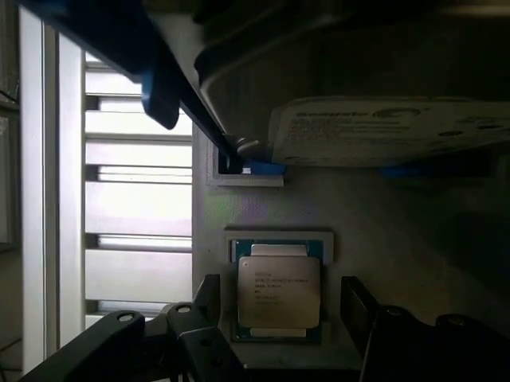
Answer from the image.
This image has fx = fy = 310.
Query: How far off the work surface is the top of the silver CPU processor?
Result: 1.7 cm
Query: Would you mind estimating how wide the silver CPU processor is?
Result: 4.1 cm
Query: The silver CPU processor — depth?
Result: 15.8 cm
